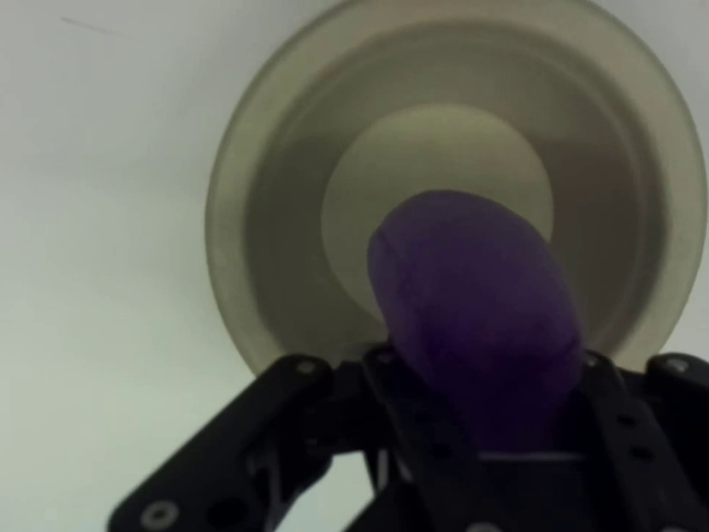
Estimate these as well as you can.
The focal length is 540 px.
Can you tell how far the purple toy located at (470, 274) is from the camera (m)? 0.130 meters
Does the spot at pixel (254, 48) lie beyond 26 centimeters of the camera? No
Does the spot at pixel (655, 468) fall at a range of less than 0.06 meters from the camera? No
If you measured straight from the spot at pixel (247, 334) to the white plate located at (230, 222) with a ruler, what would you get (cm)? 3.9 centimeters
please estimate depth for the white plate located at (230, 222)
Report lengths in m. 0.174 meters
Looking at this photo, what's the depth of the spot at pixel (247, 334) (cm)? 18.4 centimeters
